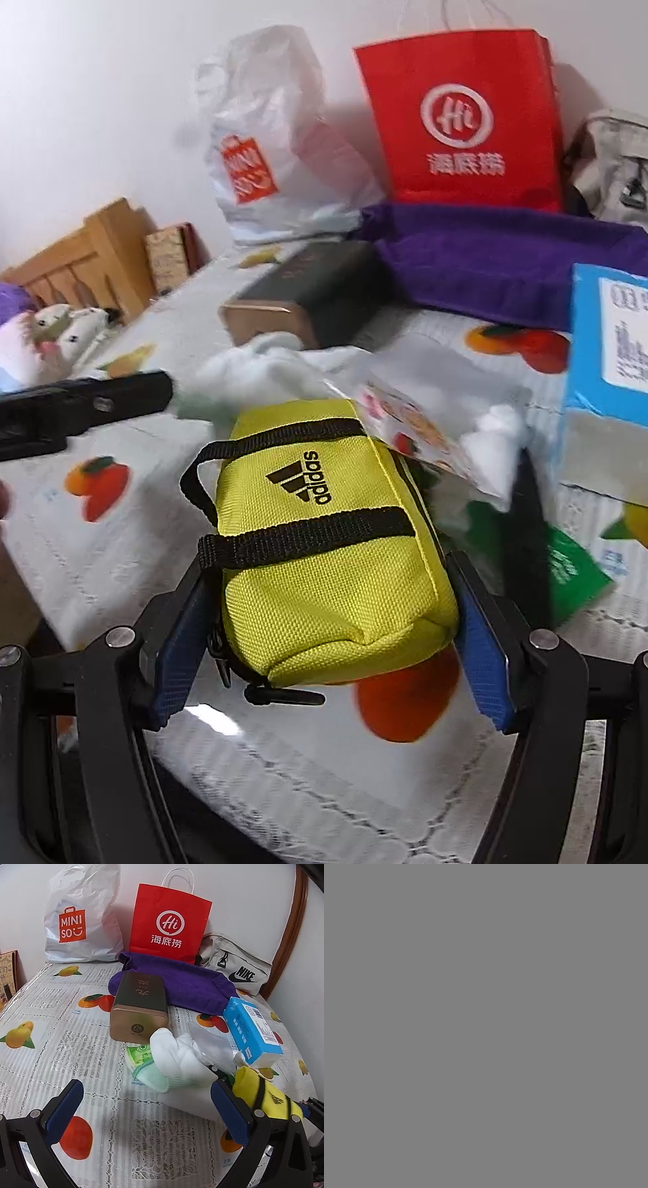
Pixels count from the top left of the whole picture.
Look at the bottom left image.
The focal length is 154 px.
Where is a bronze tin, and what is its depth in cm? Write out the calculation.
Location: (140, 1011)
Edge pixels: (112, 1004), (168, 1013)
Size in the image = sqrt((168 - 112)**2 + (1013 - 1004)**2) = 57 px
Actual size ~ 7.5 cm
Distance from the camera = focal length * actual size / size in the image = 154 * 7.5 / 57 = 20.3 cm
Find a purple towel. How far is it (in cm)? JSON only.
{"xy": [182, 981], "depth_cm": 41.1}
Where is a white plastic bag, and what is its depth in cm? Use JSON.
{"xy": [82, 916], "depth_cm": 26.9}
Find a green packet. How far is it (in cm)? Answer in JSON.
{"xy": [138, 1054], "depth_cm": 19.3}
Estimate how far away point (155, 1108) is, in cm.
17.5
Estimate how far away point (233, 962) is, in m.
0.434
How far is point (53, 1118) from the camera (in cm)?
6.4
